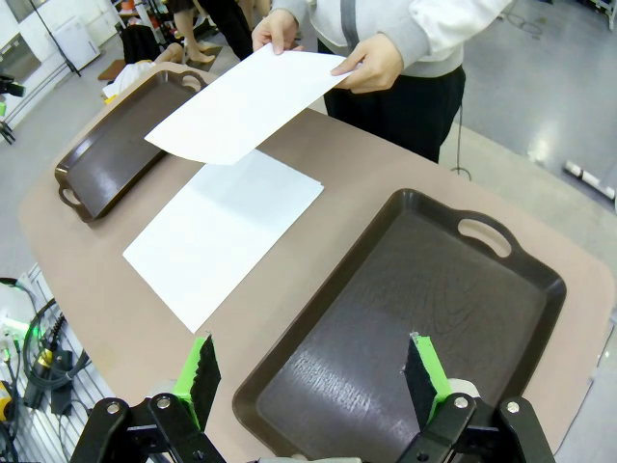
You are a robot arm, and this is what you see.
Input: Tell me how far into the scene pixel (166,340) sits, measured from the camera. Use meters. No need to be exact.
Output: 0.46 meters
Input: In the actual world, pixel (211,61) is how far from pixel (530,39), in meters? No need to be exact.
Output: 2.55 meters
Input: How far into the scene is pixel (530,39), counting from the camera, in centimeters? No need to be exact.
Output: 206 centimeters
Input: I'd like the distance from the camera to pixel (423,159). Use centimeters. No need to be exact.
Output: 54 centimeters
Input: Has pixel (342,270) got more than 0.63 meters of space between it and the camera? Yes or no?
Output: No
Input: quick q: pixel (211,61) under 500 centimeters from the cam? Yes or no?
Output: Yes
